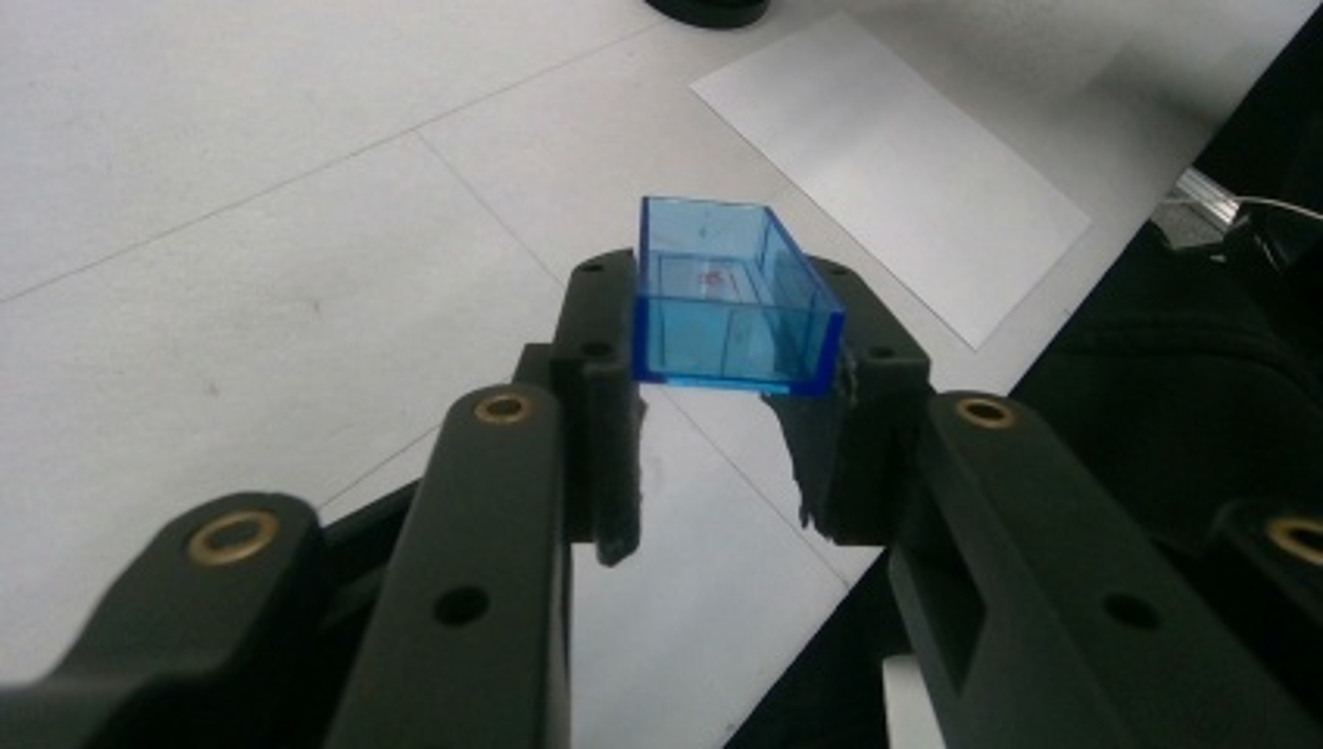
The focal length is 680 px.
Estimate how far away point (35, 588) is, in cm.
14.4
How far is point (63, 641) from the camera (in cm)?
14.1
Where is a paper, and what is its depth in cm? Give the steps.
Pixel: (953, 210)
Endpoints: (773, 45), (1032, 285)
Span in pixels = √((1032 - 773)² + (285 - 45)²) = 353 px
Actual span ≈ 14.7 cm
Distance from the camera = focal length · actual span / span in pixels = 680 · 14.7 / 353 = 28.3 cm
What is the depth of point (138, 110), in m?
0.204
